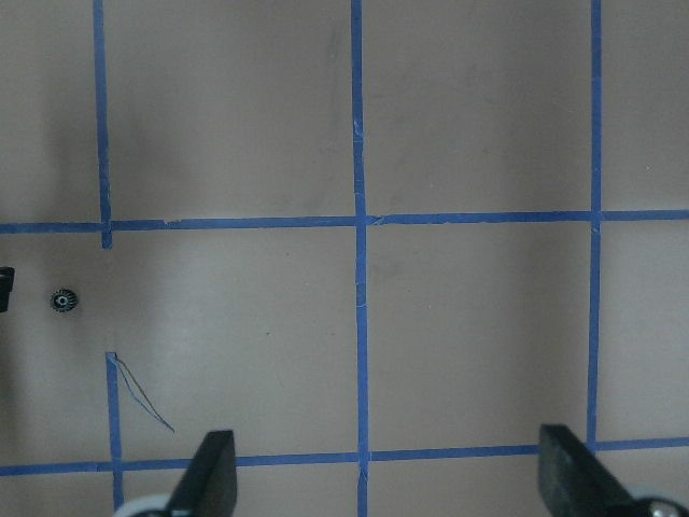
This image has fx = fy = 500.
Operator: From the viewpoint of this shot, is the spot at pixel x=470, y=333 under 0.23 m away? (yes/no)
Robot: No.
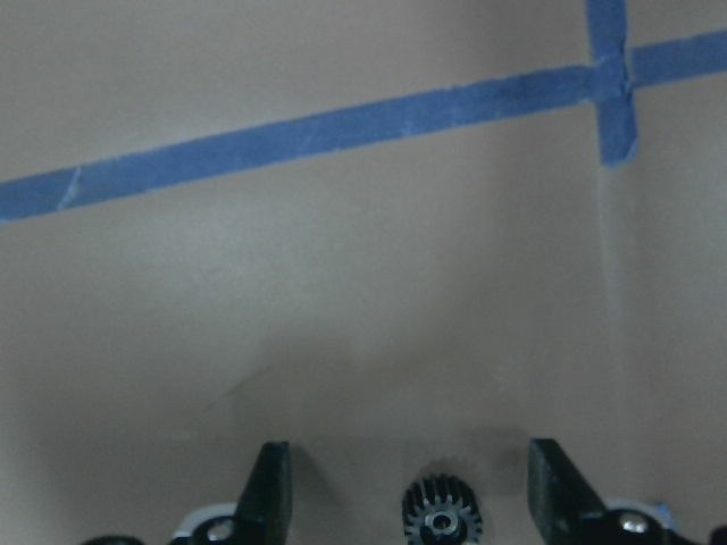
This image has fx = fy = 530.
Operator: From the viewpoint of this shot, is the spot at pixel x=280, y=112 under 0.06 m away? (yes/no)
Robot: No.
